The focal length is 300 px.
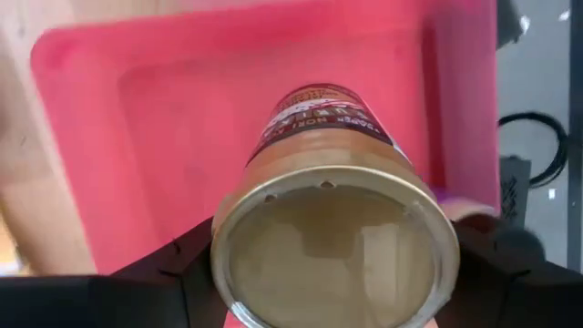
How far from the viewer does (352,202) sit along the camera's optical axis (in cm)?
6.5

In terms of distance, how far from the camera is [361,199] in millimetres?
65

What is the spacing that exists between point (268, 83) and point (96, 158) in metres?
0.129

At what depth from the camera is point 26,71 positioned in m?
0.202

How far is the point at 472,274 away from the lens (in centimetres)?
6.8

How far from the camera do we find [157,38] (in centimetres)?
17.8

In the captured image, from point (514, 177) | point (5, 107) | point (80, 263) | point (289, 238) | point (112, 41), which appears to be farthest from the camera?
point (514, 177)

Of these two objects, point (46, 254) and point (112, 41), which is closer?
point (112, 41)

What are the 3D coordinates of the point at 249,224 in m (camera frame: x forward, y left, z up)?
(0.069, 0.010, -0.014)

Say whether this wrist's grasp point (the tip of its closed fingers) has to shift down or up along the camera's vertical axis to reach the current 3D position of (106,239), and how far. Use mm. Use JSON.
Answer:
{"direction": "down", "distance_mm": 29}

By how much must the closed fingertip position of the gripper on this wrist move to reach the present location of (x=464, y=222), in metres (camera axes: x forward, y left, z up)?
(0.051, -0.083, -0.013)

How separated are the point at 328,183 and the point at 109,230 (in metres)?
0.186

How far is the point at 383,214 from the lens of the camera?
6.6cm

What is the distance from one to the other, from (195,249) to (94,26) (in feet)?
0.453

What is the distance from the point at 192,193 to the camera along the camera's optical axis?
0.759 ft

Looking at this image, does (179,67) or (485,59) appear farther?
(179,67)

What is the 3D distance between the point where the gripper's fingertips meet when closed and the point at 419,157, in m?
0.169

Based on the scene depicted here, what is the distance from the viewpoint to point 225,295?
0.075 metres

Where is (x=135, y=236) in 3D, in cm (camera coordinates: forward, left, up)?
(21.9, 11.9, -5.3)

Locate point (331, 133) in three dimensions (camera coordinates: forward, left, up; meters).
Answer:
(0.079, -0.010, 0.009)

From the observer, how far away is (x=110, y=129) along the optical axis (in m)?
0.214

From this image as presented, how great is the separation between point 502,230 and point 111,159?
25.0cm

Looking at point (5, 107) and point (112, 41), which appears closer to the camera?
point (112, 41)

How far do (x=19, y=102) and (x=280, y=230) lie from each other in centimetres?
24.0

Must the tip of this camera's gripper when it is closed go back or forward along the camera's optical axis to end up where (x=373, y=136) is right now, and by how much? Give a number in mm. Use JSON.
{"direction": "back", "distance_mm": 27}

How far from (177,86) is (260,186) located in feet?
0.600

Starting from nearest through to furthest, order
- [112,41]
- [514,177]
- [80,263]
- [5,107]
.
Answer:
1. [112,41]
2. [5,107]
3. [80,263]
4. [514,177]
